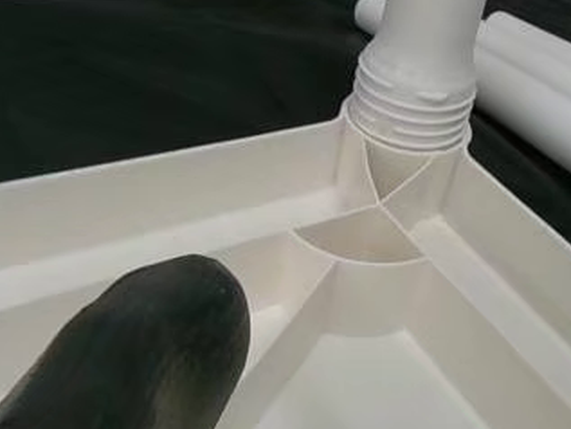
delta depth the spot at pixel (543, 424) vs the spot at pixel (90, 417)?
17.6 centimetres.

Which one is closer up, the spot at pixel (96, 215) or the spot at pixel (305, 8)?
The spot at pixel (96, 215).

From the camera, how far is the spot at pixel (516, 53)?
42.2 centimetres.

Tell me how far into the scene the spot at pixel (36, 375) sits, measured from the camera.
7.1 centimetres.

